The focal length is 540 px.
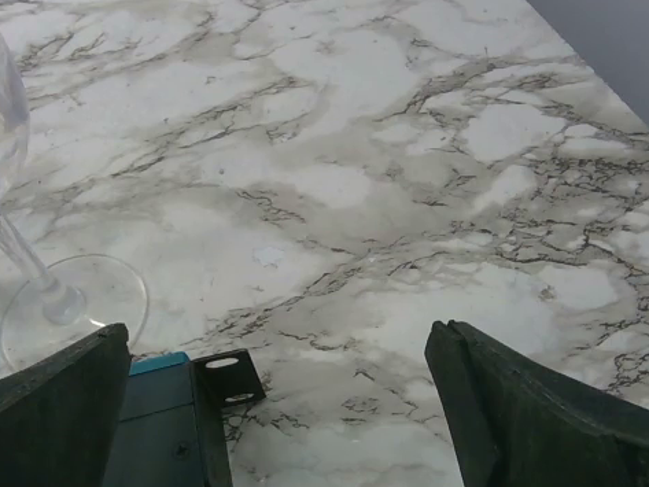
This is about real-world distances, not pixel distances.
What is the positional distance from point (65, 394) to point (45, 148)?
0.251m

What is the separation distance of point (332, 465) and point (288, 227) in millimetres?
117

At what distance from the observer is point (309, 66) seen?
0.348 meters

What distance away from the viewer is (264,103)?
328mm

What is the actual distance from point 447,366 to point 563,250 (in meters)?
0.135

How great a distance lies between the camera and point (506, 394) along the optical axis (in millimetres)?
101

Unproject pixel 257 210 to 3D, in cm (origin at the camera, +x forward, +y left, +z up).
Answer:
(27.6, 3.5, 1.7)

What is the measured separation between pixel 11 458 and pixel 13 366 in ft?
0.538

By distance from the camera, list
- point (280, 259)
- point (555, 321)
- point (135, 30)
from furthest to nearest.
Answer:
point (135, 30) → point (280, 259) → point (555, 321)

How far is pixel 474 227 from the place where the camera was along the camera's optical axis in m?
0.262

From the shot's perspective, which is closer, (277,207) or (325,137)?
(277,207)

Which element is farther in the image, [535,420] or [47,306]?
[47,306]

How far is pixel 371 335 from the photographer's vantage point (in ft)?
0.751

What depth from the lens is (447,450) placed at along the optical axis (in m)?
0.198

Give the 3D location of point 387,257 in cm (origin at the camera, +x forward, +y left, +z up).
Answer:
(25.4, -2.9, -0.7)

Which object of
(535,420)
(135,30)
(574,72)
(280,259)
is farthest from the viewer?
(135,30)

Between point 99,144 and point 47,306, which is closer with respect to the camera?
point 47,306

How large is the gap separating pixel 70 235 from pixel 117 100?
0.109 meters

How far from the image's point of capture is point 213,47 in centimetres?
36.8

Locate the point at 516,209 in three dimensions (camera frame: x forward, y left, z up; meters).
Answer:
(0.267, -0.094, 0.017)

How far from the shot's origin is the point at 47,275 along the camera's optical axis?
9.77 inches

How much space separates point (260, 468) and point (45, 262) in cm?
15.3

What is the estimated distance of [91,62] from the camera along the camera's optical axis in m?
0.366
